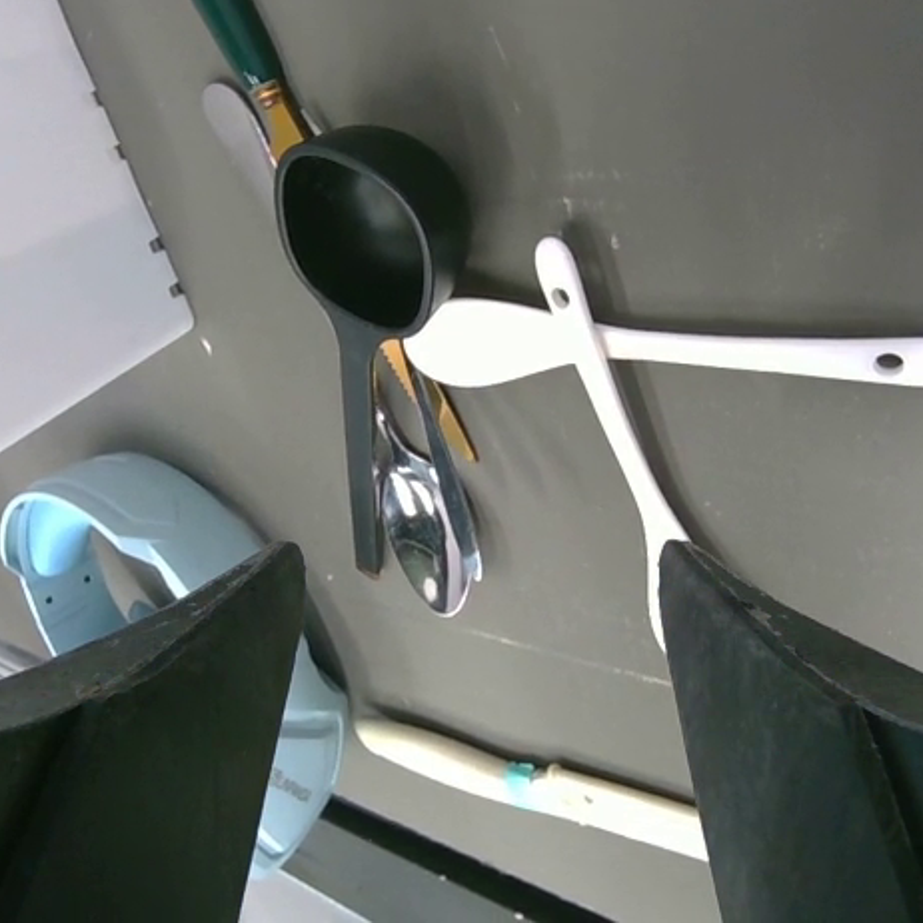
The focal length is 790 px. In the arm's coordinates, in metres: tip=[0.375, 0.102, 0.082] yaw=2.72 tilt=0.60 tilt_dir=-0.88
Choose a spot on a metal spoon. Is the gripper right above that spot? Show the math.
Metal spoon: at (416, 522)
Spot straight below the gripper: (611, 412)
Offset right in the picture ≈ -0.060 m
Offset up in the picture ≈ -0.061 m
Picture right, in the arm's axes = (cos(yaw), sin(yaw)) = (cos(2.72), sin(2.72)) = (-0.912, 0.409)
Picture up, in the arm's axes = (-sin(yaw), cos(yaw)) = (-0.409, -0.912)
Move = offset right · picture right + offset up · picture up = -0.060 · (-0.912, 0.409) + (-0.061) · (-0.409, -0.912) = (0.080, 0.031) m
Goal = tip + move = (0.375, 0.102) + (0.080, 0.031) = (0.455, 0.133) m
Distance to move = √(0.080² + 0.031²) = 0.086 m
Lined up (within 0.02 m)? 0.086 ≥ 0.02, so no
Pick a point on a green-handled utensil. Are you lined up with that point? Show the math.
Green-handled utensil: at (244, 52)
Spot straight below the gripper: (611, 412)
Offset right in the picture ≈ -0.103 m
Offset up in the picture ≈ 0.071 m
Picture right, in the arm's axes = (cos(yaw), sin(yaw)) = (cos(2.72), sin(2.72)) = (-0.912, 0.409)
Picture up, in the arm's axes = (-sin(yaw), cos(yaw)) = (-0.409, -0.912)
Move = offset right · picture right + offset up · picture up = -0.103 · (-0.912, 0.409) + 0.071 · (-0.409, -0.912) = (0.065, -0.107) m
Goal = tip + move = (0.375, 0.102) + (0.065, -0.107) = (0.440, -0.005) m
Distance to move = √(0.065² + (-0.107)²) = 0.125 m
Lined up (within 0.02 m)? 0.125 ≥ 0.02, so no
